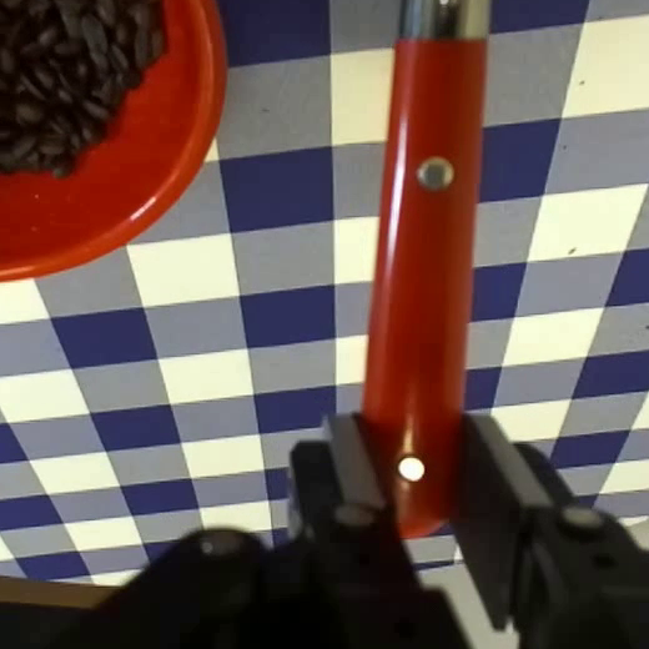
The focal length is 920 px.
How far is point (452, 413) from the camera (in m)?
0.16
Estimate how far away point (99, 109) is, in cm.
30.0
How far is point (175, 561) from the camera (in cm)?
11.6
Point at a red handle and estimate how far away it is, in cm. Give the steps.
Location: (436, 100)
Endpoints: (373, 282), (470, 290)
Apparent span = sqrt((470 - 373)^2 + (290 - 282)^2) = 97 px
True span ≈ 1.6 cm
Distance = focal length * true span / apparent span = 920 * 1.6 / 97 = 15.2 cm
